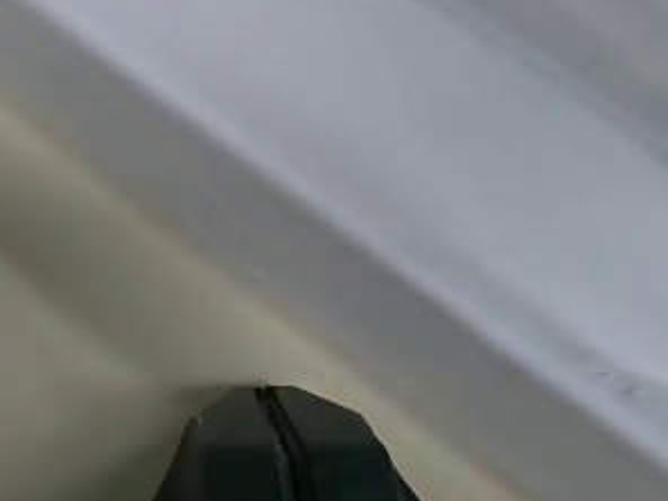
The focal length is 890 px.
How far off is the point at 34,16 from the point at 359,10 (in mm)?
60

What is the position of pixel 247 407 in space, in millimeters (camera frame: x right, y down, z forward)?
(-8, 15, 87)

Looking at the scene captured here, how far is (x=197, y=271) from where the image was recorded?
0.359 feet

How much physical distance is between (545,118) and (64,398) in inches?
3.69

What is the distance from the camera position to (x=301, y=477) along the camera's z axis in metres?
0.069

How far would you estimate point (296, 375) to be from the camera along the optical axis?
10.3 cm

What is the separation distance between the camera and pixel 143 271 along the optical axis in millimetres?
104

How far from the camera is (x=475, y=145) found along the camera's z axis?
5.57 inches

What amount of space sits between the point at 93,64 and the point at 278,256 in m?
0.033

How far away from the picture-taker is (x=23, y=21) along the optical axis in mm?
110

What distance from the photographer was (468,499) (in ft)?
0.330

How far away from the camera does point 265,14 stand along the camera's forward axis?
0.142 meters

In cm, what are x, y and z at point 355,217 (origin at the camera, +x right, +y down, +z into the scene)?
(0.2, -0.4, 10.7)

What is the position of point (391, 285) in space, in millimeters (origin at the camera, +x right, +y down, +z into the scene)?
(6, 4, 97)

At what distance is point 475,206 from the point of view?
0.430 ft

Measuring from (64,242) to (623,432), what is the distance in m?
0.066

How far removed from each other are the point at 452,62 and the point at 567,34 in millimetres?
24
